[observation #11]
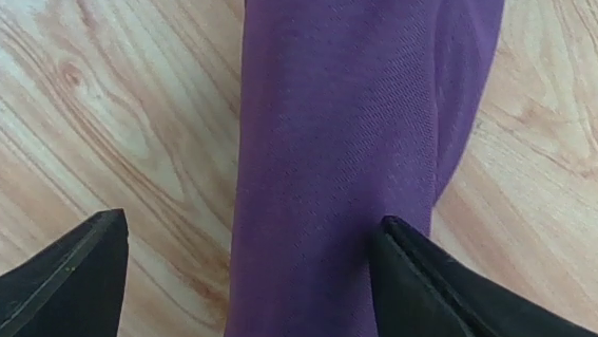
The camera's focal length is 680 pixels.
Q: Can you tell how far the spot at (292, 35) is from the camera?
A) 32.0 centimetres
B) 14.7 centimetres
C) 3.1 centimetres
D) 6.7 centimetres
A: B) 14.7 centimetres
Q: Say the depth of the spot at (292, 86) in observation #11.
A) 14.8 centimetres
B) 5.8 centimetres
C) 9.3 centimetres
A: A) 14.8 centimetres
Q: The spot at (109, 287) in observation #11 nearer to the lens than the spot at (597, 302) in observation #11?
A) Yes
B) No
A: A) Yes
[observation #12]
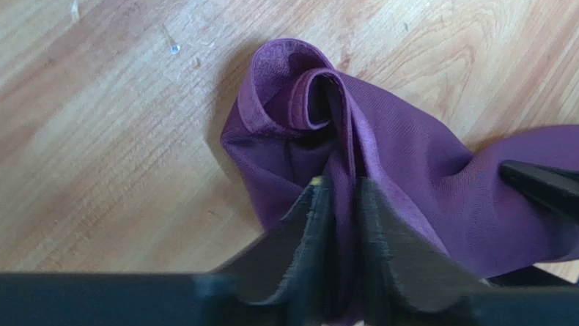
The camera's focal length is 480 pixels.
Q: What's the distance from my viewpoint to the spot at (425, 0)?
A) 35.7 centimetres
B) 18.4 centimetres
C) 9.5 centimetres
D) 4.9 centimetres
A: B) 18.4 centimetres
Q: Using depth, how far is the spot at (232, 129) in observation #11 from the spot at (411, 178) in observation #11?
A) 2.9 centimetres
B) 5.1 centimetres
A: B) 5.1 centimetres
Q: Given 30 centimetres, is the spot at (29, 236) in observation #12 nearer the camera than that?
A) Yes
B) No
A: A) Yes
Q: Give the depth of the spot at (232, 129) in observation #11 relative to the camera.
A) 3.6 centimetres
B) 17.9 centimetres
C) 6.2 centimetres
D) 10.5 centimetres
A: B) 17.9 centimetres
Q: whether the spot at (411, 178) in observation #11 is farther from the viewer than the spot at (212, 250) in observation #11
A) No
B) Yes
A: A) No
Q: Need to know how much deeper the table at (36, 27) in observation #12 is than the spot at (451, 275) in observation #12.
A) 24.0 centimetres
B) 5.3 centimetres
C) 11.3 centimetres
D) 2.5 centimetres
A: B) 5.3 centimetres
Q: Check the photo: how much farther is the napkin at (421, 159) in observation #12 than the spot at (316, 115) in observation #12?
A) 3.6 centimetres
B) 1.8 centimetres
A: A) 3.6 centimetres
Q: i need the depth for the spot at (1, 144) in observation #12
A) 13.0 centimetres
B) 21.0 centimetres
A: A) 13.0 centimetres
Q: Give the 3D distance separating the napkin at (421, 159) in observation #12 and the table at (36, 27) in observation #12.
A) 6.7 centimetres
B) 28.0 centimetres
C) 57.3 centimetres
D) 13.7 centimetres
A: D) 13.7 centimetres
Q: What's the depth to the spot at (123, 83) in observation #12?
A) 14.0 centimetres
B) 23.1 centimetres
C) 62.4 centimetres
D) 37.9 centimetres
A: A) 14.0 centimetres
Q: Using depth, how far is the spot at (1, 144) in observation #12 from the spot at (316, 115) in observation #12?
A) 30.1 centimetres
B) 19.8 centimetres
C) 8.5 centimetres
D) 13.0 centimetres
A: C) 8.5 centimetres
